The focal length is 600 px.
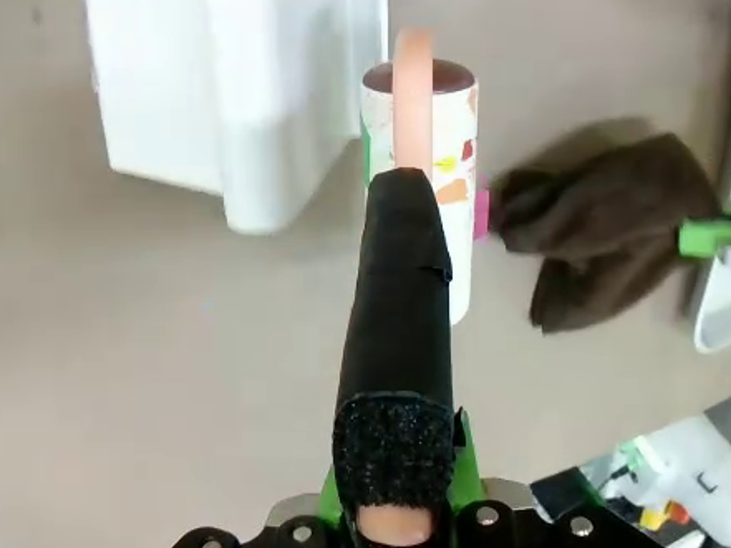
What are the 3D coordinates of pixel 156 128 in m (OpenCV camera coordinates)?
(-0.086, -0.061, 0.233)

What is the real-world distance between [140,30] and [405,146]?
125 mm

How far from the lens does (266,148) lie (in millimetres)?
197

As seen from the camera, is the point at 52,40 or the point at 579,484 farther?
the point at 579,484

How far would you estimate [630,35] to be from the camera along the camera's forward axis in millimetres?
338

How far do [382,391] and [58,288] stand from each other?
0.25 metres

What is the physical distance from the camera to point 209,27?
0.18m

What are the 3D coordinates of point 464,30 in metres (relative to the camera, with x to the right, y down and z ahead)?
(0.053, -0.131, 0.300)

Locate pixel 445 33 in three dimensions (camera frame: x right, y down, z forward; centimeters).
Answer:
(4.2, -12.7, 29.7)

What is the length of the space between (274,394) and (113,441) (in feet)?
0.36

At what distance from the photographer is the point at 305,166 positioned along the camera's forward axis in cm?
22.3

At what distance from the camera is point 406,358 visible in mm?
101

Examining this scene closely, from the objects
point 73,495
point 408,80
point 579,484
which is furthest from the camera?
point 579,484

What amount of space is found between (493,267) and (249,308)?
161mm

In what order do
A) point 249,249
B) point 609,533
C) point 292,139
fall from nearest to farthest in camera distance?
1. point 609,533
2. point 292,139
3. point 249,249

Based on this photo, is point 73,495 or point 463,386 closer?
point 73,495

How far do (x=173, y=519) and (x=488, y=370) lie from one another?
25.9cm

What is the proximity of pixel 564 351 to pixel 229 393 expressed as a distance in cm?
26.5

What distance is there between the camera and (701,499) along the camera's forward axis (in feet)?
2.34

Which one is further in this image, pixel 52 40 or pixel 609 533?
pixel 52 40

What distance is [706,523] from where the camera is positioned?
2.331 feet

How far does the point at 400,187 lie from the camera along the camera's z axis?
155mm

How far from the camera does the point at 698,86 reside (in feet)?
1.25
